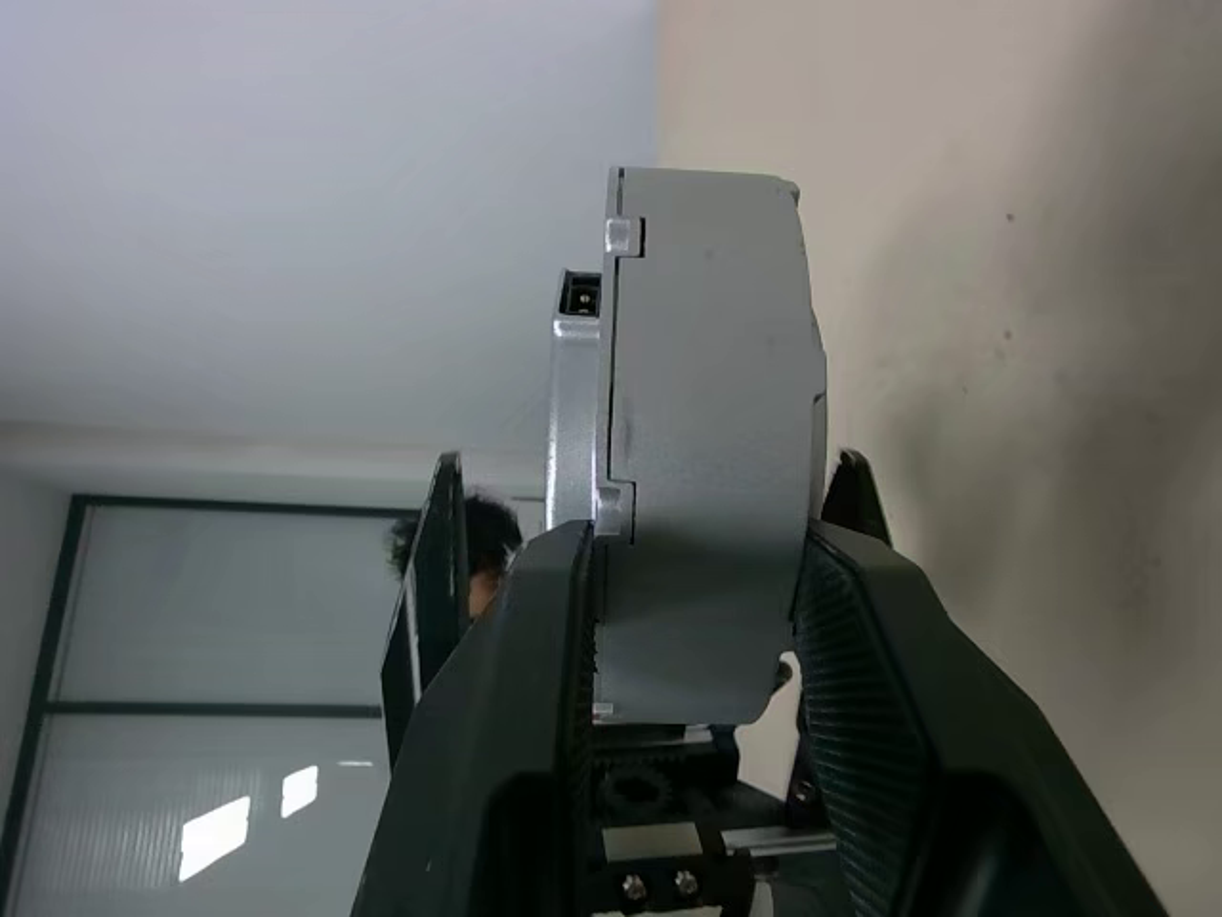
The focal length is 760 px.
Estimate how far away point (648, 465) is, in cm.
9.1
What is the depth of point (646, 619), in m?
0.098
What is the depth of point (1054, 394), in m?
0.175
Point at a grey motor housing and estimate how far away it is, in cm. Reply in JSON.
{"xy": [690, 363], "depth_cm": 9.5}
